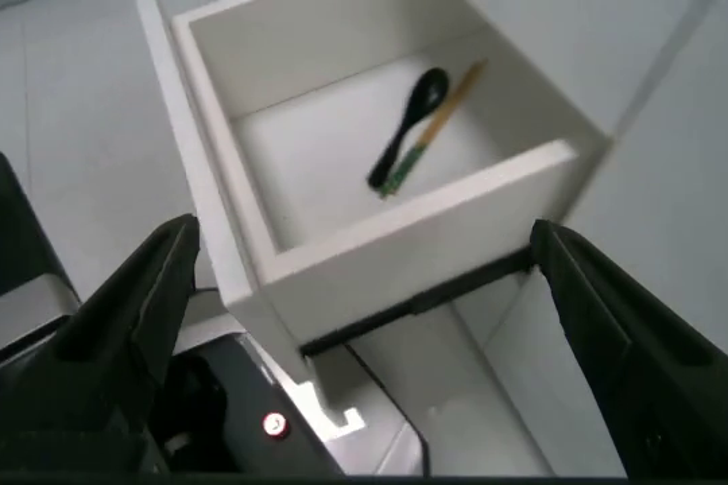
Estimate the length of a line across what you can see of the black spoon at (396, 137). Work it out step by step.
True size ≈ 15.1 cm
Edges: (368, 177), (444, 71)
Size in the image = √((444 - 368)² + (177 - 71)²) = 130 px
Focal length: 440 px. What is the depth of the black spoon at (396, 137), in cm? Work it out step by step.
Depth = focal length × true size / size in the image = 440 × 15.1 / 130 = 51.1 cm
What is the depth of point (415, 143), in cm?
51.0
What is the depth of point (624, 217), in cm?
26.5
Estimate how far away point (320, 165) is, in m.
0.51
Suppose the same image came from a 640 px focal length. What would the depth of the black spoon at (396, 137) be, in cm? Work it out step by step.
Depth = focal length × true size / size in the image = 640 × 15.1 / 130 = 74.3 cm
